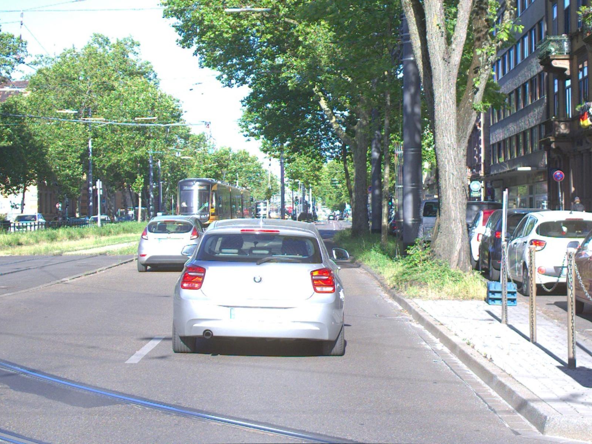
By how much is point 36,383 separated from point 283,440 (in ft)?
10.9

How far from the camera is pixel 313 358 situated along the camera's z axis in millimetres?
12656

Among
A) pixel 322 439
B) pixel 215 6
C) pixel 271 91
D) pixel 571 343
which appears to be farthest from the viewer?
pixel 271 91

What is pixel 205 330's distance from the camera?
1214cm

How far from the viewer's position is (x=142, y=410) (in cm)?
921

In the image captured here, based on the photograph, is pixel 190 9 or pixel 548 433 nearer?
pixel 548 433

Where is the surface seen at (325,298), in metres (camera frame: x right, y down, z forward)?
(0.28, 0.72, 12.03)

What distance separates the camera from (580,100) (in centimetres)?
6090

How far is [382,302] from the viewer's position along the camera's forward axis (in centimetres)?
2111

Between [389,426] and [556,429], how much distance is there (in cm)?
112

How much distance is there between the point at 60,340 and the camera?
1385 cm

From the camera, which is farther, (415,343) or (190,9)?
(190,9)

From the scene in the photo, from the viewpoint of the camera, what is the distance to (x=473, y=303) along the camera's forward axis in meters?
19.3

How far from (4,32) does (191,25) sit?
2638 cm

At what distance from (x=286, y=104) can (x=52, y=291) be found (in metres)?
55.8

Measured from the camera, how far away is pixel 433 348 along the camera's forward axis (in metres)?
13.9

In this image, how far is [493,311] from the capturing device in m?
17.8

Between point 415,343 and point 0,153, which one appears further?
point 0,153

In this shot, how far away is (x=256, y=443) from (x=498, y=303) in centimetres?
1184

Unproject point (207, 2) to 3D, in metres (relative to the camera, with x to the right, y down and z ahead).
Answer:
(-3.49, -8.62, 50.06)

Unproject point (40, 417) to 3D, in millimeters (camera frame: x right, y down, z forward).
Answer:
(-1794, 1367, 8914)

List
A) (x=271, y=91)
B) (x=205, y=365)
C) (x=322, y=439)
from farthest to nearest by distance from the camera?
(x=271, y=91) > (x=205, y=365) > (x=322, y=439)

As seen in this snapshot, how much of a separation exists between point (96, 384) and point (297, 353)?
3056 millimetres
